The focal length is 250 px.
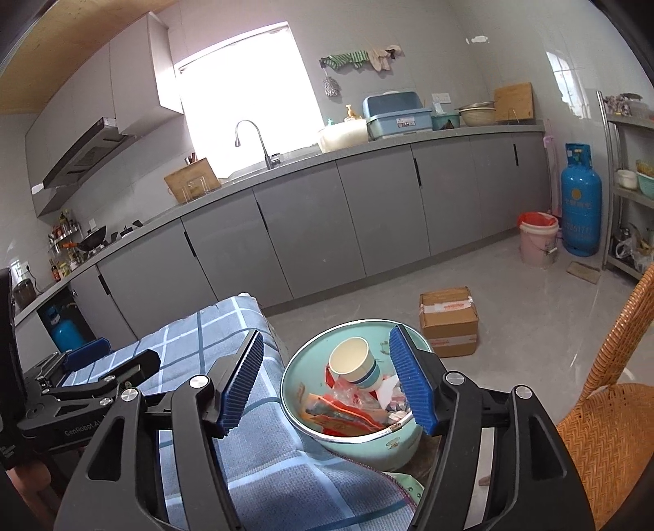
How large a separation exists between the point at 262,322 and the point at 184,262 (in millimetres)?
962

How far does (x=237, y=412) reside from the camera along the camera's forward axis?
81 mm

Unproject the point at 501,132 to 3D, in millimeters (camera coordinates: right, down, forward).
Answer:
(1098, -837, 1101)

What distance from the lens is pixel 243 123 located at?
1.36 metres

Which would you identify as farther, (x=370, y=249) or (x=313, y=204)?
(x=370, y=249)

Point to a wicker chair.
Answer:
(605,413)

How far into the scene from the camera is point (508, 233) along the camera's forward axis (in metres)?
1.38

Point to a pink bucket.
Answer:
[538,241]

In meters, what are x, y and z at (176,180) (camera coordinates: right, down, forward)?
(-1.001, -0.597, 1.437)

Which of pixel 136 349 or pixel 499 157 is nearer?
pixel 136 349

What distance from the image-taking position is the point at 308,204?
3.937 feet

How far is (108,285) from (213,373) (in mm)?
1810

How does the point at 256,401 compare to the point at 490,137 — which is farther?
the point at 490,137

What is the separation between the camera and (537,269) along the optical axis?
1.01m

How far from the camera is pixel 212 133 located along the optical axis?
1480 mm

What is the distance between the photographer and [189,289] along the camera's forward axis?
1.31 metres

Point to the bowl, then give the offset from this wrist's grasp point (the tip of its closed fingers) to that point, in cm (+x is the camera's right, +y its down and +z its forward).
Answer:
(351, 360), offset (4.1, 10.4, 23.6)

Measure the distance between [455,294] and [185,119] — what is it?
6.512 ft

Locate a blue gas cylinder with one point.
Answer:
[581, 208]

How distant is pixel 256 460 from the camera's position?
0.21 m

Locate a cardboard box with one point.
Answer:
(450,321)

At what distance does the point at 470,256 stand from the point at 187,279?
166.9cm
